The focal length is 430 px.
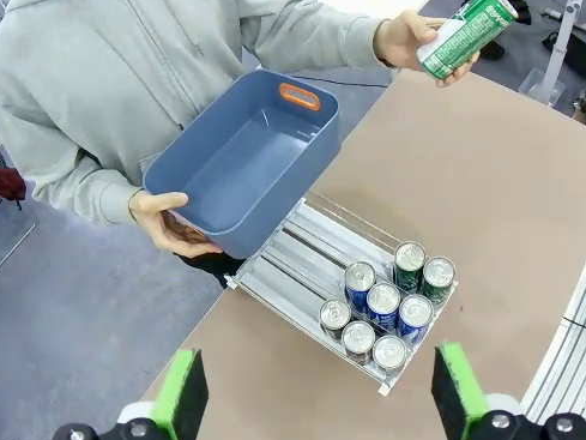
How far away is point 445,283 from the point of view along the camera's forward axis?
25.14 inches

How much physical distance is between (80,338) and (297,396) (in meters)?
1.535

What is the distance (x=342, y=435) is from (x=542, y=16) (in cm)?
285.8

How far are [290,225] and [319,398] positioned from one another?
1.155ft

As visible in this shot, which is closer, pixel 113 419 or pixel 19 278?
pixel 113 419

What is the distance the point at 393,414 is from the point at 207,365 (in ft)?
1.184

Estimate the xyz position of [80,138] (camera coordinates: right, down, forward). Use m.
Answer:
(-0.340, -0.129, 0.625)

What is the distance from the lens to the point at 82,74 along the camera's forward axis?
558 millimetres

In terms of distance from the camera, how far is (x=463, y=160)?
890 millimetres

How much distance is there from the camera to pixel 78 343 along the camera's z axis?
72.40 inches

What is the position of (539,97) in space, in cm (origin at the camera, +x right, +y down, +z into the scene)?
(120.6, -60.6, 181.9)

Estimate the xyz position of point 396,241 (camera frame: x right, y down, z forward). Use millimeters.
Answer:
(203, 43, 835)

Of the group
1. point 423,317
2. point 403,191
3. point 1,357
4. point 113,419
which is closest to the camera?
point 423,317

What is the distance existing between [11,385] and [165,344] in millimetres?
968

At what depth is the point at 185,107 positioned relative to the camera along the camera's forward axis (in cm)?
69.0

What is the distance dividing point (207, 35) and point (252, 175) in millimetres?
246

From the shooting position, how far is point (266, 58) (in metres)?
0.755

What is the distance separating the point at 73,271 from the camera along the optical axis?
80.32 inches

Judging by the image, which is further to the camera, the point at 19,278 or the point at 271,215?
the point at 19,278

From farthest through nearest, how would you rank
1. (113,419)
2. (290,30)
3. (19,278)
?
1. (19,278)
2. (113,419)
3. (290,30)

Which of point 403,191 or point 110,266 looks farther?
point 110,266

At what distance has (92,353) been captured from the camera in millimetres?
1801

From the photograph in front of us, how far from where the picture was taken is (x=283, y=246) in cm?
87.3
